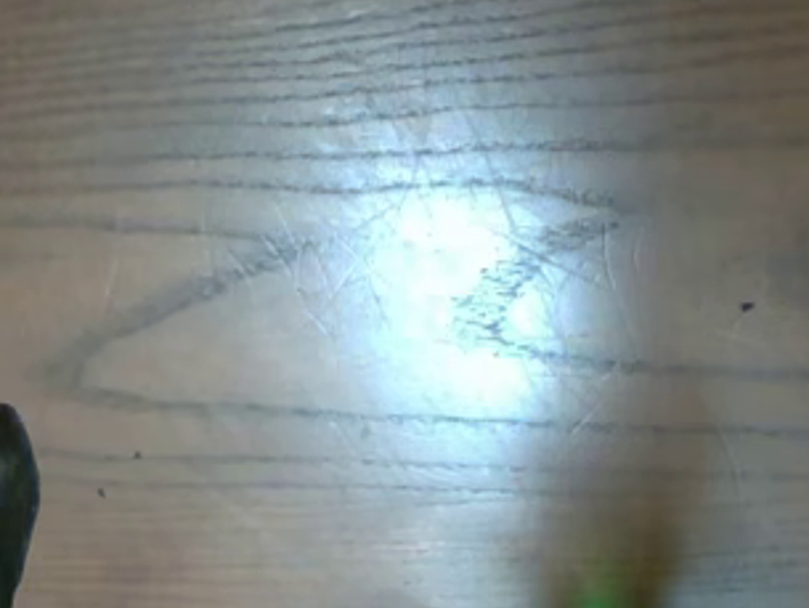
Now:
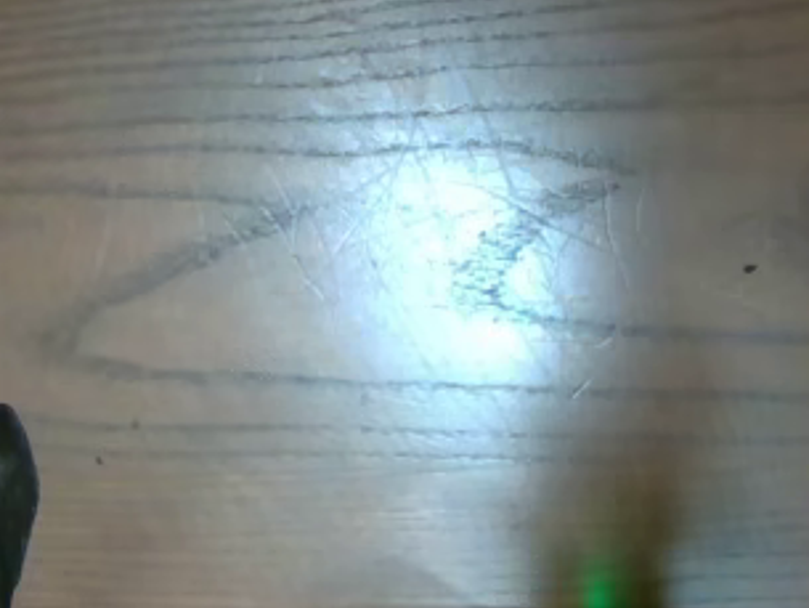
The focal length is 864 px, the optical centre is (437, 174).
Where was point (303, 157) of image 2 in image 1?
[308, 194]
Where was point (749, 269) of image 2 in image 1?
[746, 307]
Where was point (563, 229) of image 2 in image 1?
[563, 266]
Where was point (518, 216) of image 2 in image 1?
[519, 253]
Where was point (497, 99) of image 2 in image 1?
[498, 139]
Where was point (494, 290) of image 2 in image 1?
[495, 325]
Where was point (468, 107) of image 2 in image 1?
[470, 146]
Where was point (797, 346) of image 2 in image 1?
[794, 382]
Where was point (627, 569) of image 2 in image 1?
[626, 604]
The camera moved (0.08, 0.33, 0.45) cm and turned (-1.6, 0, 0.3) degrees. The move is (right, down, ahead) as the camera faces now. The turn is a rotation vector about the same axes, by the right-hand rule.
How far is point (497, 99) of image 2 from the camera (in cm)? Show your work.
Match in image 1: (498, 139)
Lens distortion: small
Without the rotation = (498, 139) rotated by (1.6, 0, -0.3) degrees = (498, 114)
Shift in y = 114 - 99 = 15 px
Pixels from centre = 114 - 174 = -60 px
Depth = (focal length × move down - pixels from centre × move ahead) / shift = (864 × 0.33 - (-60) × 0.45) / 15 = (285.12 - (-27)) / 15 = 312.12 / 15 = 20.8 cm
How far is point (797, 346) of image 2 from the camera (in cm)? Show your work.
Match in image 1: (794, 382)
Lens distortion: small
Without the rotation = (794, 382) rotated by (1.6, 0, -0.3) degrees = (793, 355)
Shift in y = 355 - 346 = 9 px, too small to triangulate
Depth ≈ 23.5 cm
